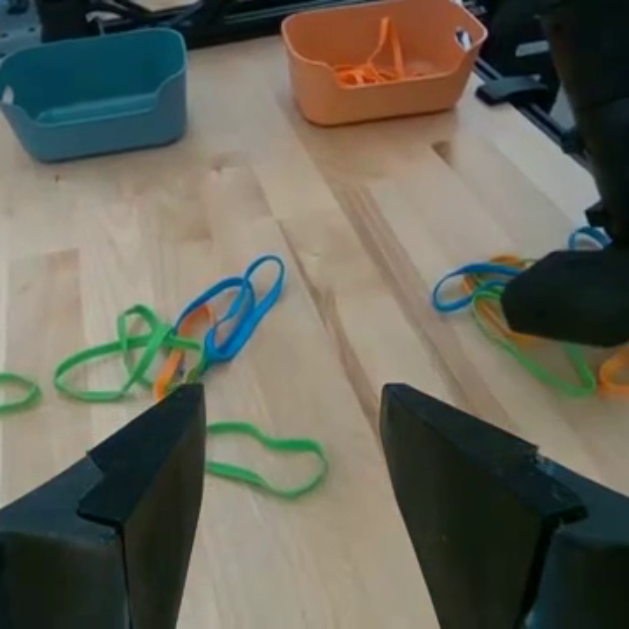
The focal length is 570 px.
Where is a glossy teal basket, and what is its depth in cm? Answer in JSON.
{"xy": [89, 93], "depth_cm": 51.1}
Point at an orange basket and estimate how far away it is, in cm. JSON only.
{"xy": [381, 55], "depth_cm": 51.2}
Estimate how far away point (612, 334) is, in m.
0.254
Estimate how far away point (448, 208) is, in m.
0.393
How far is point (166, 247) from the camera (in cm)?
38.9
